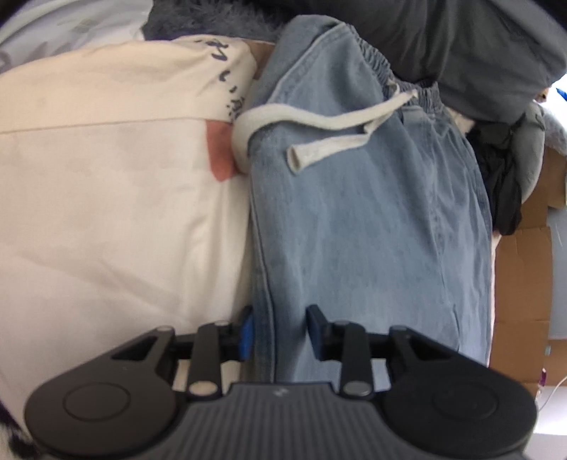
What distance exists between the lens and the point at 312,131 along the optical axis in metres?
0.156

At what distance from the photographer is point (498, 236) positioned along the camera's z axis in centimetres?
44.8

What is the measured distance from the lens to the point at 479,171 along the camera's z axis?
36.0 centimetres

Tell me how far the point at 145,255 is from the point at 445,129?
418mm

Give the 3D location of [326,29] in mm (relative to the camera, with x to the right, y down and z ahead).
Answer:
(34, -160, 142)

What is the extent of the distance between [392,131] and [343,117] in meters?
0.081

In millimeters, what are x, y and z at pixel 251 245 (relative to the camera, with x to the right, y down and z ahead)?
(-16, -2, 150)

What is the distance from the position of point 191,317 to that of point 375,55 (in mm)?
268

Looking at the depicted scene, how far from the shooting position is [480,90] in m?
0.292

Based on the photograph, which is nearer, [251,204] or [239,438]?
[239,438]

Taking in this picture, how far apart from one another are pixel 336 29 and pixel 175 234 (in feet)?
0.595

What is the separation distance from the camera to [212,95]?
0.433 feet

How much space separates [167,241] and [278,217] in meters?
0.056

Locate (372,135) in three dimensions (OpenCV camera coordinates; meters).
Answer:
(0.086, -0.106, 0.223)

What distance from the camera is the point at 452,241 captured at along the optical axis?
0.289 meters

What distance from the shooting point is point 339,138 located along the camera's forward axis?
18.1 cm

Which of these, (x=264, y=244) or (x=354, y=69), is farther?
(x=354, y=69)

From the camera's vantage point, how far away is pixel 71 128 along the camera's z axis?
8.4 centimetres

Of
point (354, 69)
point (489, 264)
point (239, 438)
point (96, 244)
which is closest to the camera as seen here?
point (239, 438)

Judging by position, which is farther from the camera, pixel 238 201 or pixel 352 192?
pixel 352 192

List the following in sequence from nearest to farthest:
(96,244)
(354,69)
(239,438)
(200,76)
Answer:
1. (239,438)
2. (96,244)
3. (200,76)
4. (354,69)

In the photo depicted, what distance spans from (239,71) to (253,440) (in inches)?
7.55

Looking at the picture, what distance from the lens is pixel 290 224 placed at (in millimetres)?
139
